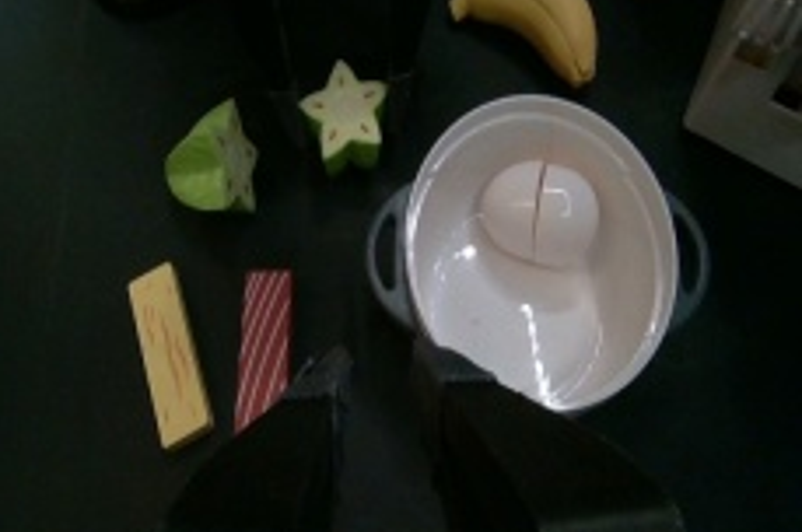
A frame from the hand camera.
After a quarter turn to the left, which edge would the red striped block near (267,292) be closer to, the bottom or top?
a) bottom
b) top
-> a
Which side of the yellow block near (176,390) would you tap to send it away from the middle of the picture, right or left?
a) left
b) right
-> b
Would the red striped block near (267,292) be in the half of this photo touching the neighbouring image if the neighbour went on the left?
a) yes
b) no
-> a
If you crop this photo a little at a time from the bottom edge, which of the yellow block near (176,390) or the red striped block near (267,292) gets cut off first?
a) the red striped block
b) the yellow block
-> b
